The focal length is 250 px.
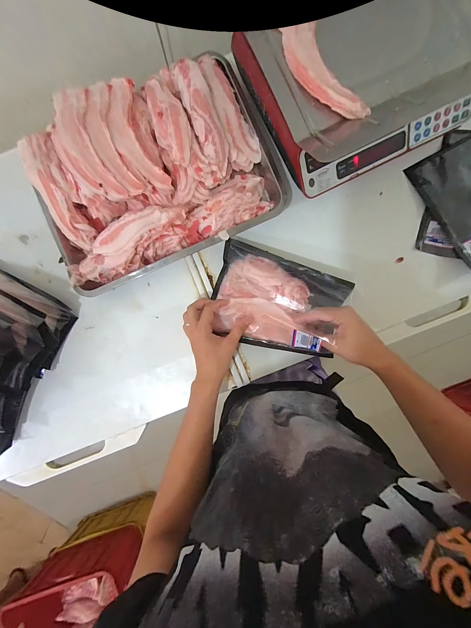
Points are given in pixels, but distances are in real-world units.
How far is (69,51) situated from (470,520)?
0.91 meters

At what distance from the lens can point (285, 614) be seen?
0.18 meters

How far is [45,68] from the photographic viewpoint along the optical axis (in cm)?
49.6

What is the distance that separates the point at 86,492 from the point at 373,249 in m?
1.93

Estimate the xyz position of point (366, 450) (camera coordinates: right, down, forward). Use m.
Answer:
(0.167, 0.173, 0.319)

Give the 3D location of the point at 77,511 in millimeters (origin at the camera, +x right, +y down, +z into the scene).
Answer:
(-933, 1168, 1479)

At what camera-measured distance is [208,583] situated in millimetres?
212

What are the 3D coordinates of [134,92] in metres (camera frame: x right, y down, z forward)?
(-0.184, -0.402, 0.455)

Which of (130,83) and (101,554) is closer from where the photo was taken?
(130,83)

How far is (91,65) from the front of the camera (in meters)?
0.53

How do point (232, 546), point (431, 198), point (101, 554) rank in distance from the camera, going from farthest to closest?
point (101, 554) → point (431, 198) → point (232, 546)

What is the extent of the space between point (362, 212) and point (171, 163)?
1.268 ft

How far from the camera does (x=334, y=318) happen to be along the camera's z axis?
0.41 meters

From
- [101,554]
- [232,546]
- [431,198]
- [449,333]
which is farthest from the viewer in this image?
[449,333]

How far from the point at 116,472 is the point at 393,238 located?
1.82 meters

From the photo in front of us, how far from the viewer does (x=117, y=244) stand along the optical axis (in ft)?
1.49

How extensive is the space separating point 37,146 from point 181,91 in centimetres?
27.5

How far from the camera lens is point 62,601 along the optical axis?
103.6 centimetres

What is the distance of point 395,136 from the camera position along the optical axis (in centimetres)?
45.1

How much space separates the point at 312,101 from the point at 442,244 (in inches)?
13.83

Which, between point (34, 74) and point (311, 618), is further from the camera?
point (34, 74)

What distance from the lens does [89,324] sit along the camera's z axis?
514mm

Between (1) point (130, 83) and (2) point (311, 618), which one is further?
(1) point (130, 83)
